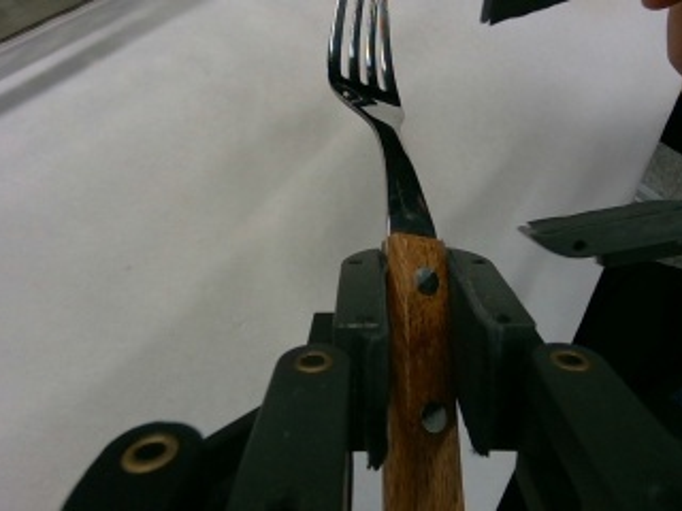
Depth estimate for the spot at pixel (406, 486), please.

Somewhere near 2.9 inches.

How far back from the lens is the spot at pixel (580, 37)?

10.4 inches from the camera.

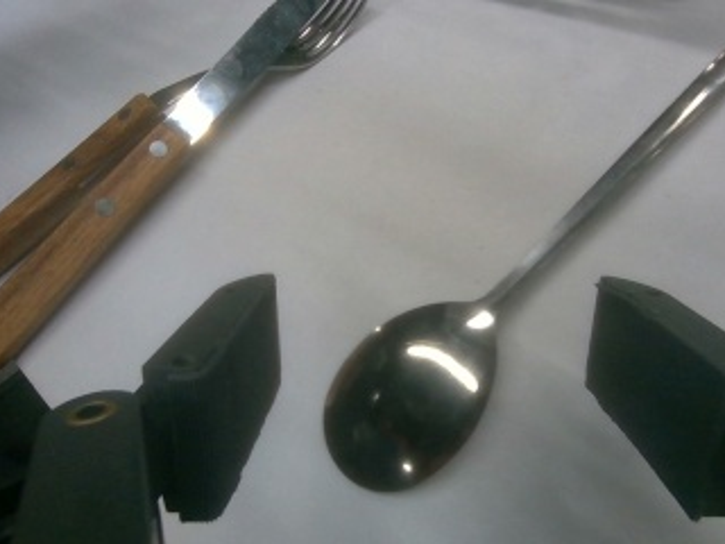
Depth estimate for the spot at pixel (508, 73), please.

Somewhere near 7.0 inches.

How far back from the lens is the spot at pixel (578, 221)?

5.5 inches from the camera.

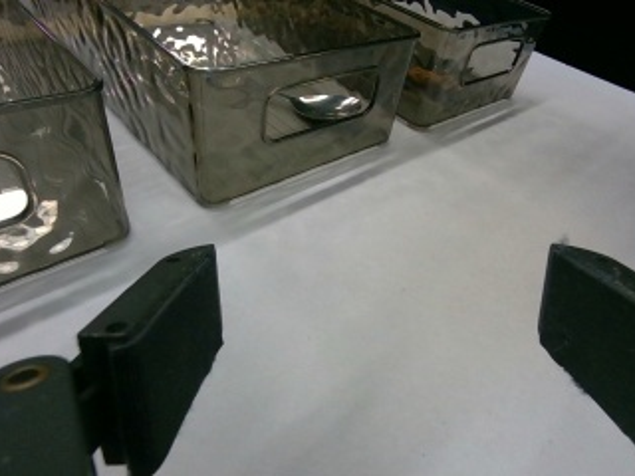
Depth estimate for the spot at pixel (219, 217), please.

Somewhere near 9.2 inches.

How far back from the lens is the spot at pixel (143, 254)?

8.2 inches from the camera.

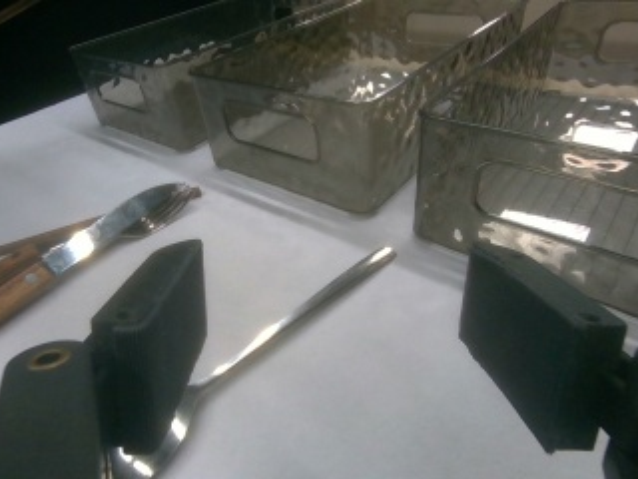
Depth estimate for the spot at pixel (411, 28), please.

Somewhere near 17.9 inches.

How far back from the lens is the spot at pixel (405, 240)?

10.3 inches from the camera.

